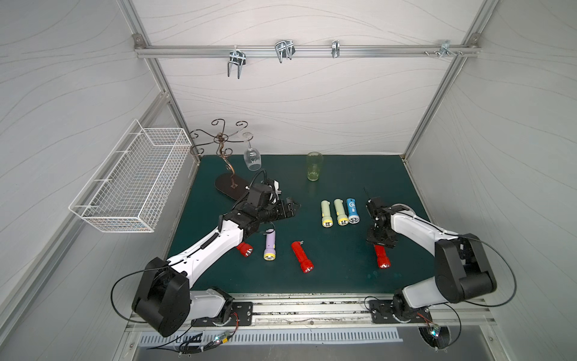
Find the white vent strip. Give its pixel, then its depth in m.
(318, 336), 0.714 m
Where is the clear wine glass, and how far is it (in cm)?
(252, 156), 91.5 cm
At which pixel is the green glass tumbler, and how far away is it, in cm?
(315, 161), 108.0 cm
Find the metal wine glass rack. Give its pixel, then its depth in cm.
(220, 139), 85.9 cm
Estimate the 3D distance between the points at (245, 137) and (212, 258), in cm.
47.8
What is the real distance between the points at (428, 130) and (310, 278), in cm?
91.0
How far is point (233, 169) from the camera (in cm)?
97.8
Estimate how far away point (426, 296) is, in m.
0.57
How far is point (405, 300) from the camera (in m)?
0.65
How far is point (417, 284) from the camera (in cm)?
60.3
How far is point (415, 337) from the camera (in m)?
0.71
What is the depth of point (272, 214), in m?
0.71
